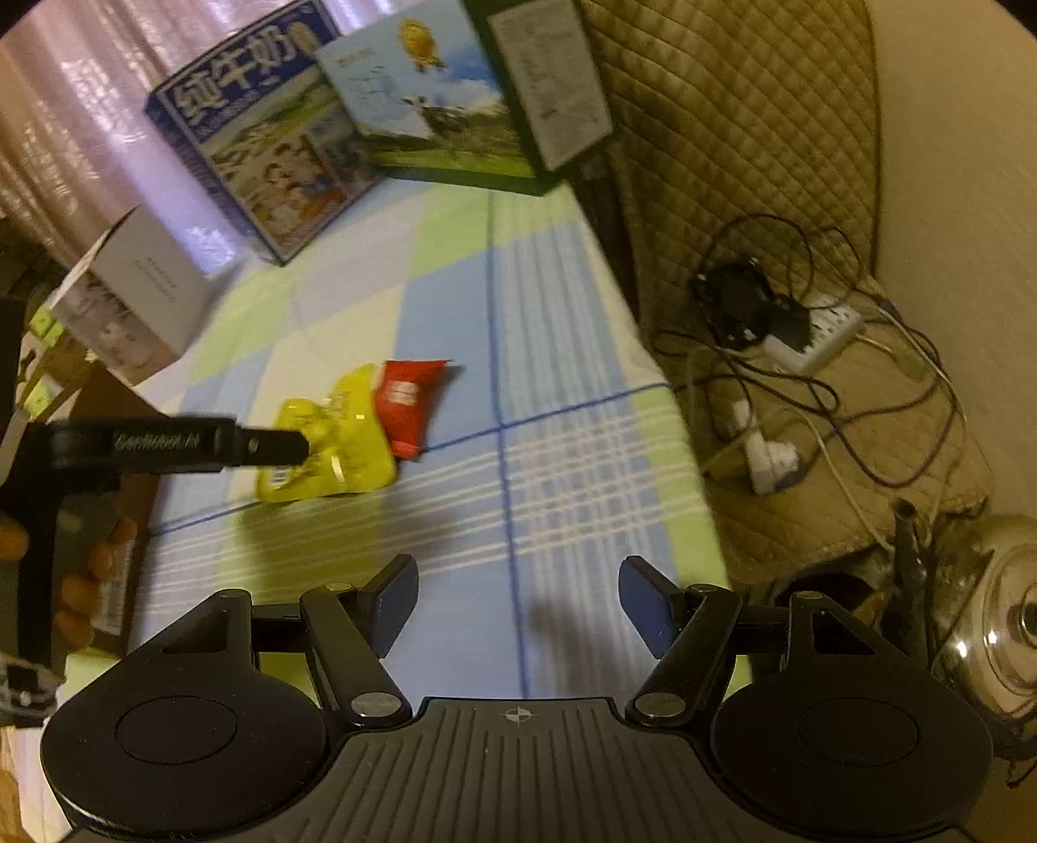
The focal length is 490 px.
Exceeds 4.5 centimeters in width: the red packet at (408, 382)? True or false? False.
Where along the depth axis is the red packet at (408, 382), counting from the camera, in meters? Roughly 0.279 meters.
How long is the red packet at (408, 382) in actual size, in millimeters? Roughly 54 millimeters.
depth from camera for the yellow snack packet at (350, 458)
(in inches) Roughly 11.1 inches.
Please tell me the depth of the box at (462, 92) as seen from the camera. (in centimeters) Roughly 31.6 centimeters.
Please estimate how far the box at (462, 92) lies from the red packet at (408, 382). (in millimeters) Roughly 255 millimeters.
